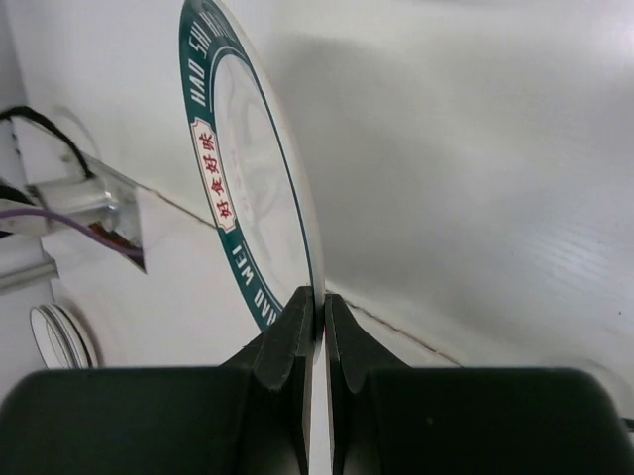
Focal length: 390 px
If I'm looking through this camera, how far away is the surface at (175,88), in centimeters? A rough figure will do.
36cm
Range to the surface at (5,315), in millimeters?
814mm
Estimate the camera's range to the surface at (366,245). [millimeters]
278mm
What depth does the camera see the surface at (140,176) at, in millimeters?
459mm
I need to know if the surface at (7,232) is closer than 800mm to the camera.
yes
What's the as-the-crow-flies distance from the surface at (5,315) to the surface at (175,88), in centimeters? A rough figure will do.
76cm
